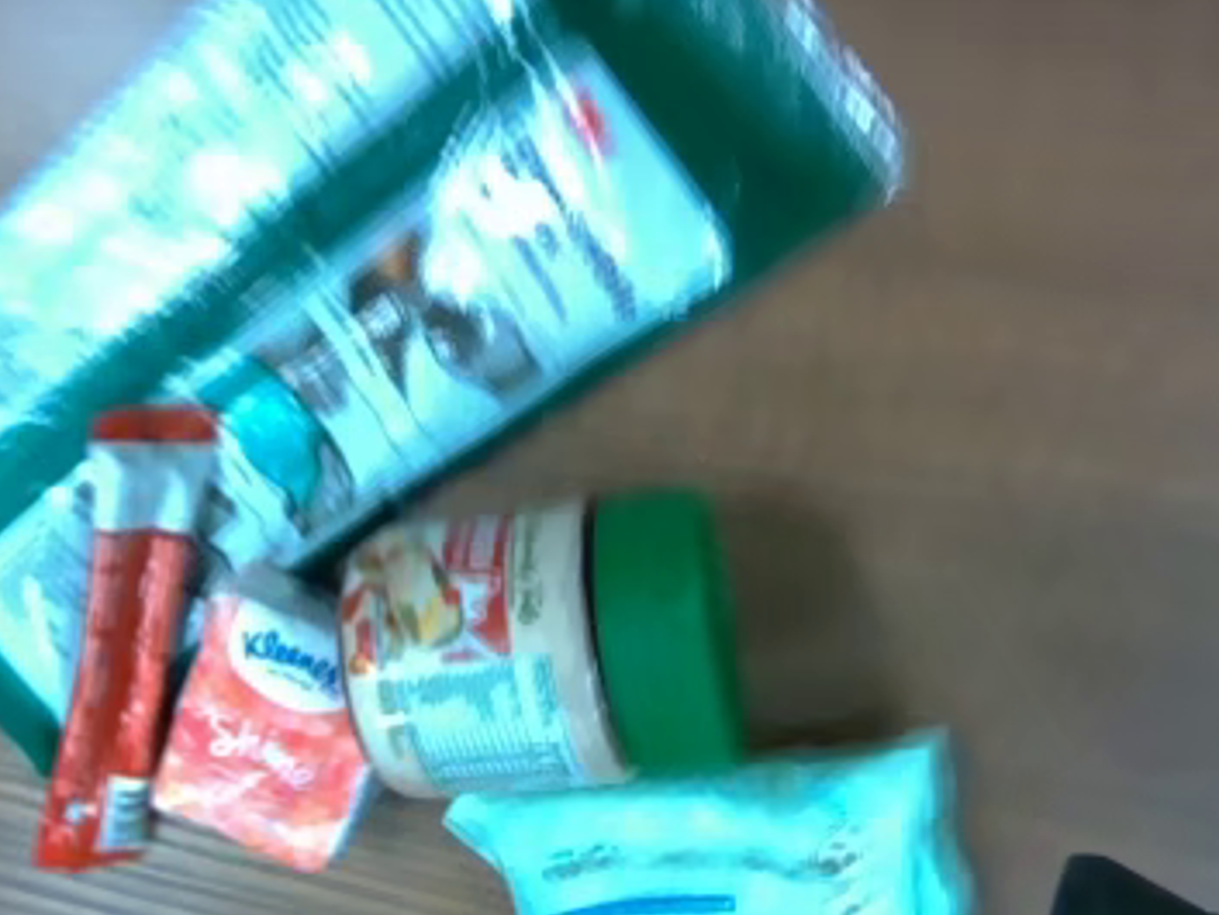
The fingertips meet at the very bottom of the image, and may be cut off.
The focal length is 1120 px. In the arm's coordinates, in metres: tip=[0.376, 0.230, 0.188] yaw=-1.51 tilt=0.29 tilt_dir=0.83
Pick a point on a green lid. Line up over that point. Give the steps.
Green lid: pixel (664, 633)
Spot straight below the gripper: (656, 506)
Gap right in the image ≈ 0.004 m
Gap up in the image ≈ -0.023 m
Image right, in the arm's axes = (cos(yaw), sin(yaw)) = (cos(-1.51), sin(-1.51)) = (0.061, -0.998)
Image up, in the arm's axes = (-sin(yaw), cos(yaw)) = (0.998, 0.061)
Move = gap right * image right + gap up * image up = 0.004 * (0.061, -0.998) + (-0.023) * (0.998, 0.061) = (-0.023, -0.005) m
Target = tip + move = (0.376, 0.230) + (-0.023, -0.005) = (0.353, 0.225) m
Distance to move = sqrt((-0.023)^2 + (-0.005)^2) = 0.024 m
Lined up already (within 0.02 m)? 0.024 >= 0.02, so no
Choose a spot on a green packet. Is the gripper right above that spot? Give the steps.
Green packet: pixel (502, 115)
Spot straight below the gripper: (656, 506)
Gap right in the image ≈ -0.043 m
Gap up in the image ≈ 0.086 m
Image right, in the arm's axes = (cos(yaw), sin(yaw)) = (cos(-1.51), sin(-1.51)) = (0.061, -0.998)
Image up, in the arm's axes = (-sin(yaw), cos(yaw)) = (0.998, 0.061)
Move = gap right * image right + gap up * image up = -0.043 * (0.061, -0.998) + 0.086 * (0.998, 0.061) = (0.083, 0.048) m
Target = tip + move = (0.376, 0.230) + (0.083, 0.048) = (0.459, 0.278) m
Distance to move = sqrt(0.083^2 + 0.048^2) = 0.096 m
Lined up (within 0.02 m)? 0.096 >= 0.02, so no
